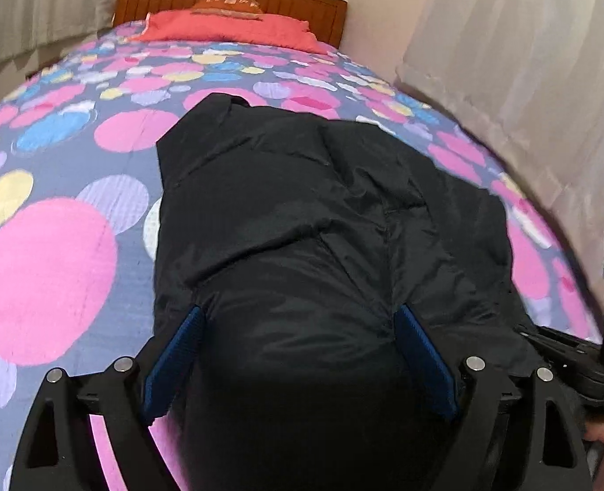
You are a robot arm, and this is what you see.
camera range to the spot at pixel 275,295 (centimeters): 11.9
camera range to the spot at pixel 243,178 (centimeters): 16.0
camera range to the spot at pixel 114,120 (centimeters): 31.2
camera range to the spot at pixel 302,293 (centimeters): 12.0
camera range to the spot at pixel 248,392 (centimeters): 9.6
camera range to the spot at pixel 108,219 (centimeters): 20.3
